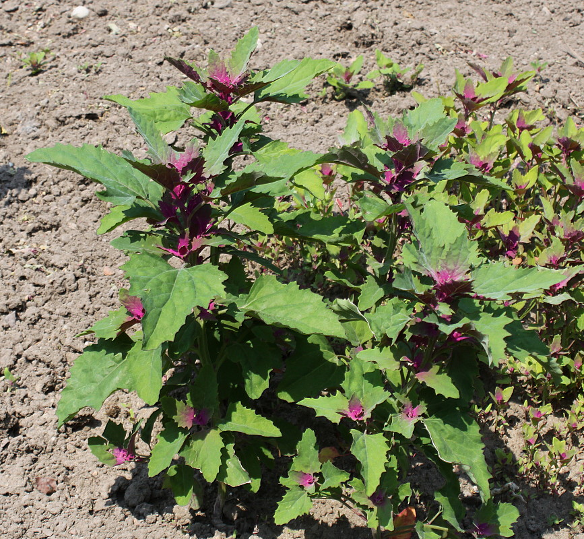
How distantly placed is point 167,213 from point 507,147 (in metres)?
2.74

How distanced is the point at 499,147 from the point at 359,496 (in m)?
2.44

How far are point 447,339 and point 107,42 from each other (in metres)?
4.02

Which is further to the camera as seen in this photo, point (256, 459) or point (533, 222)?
point (533, 222)

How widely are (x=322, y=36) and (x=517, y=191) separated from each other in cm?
248

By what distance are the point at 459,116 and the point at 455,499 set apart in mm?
2665

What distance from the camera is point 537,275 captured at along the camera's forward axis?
6.69ft

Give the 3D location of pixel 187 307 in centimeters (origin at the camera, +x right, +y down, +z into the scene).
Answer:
(-35, 13, 194)

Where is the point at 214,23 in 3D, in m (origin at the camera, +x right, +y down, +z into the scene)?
(-0.68, -2.16, 5.12)

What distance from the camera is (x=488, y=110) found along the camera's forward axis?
4863 millimetres

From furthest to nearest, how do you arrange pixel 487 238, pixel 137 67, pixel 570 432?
1. pixel 137 67
2. pixel 487 238
3. pixel 570 432

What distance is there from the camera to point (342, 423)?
116 inches

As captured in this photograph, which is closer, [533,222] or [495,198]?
[533,222]

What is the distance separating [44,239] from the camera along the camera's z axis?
3719 mm

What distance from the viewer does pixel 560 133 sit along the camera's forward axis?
3717 mm

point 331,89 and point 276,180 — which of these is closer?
point 276,180

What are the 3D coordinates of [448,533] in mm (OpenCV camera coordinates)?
(674, 1140, 2502)

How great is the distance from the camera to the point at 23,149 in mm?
4098

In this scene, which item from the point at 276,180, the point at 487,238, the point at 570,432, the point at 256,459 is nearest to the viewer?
the point at 276,180

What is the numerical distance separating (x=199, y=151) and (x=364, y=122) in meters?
1.64

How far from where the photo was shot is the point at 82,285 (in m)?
3.57

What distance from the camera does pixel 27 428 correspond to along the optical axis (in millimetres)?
3020

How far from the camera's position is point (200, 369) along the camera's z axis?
2592 millimetres
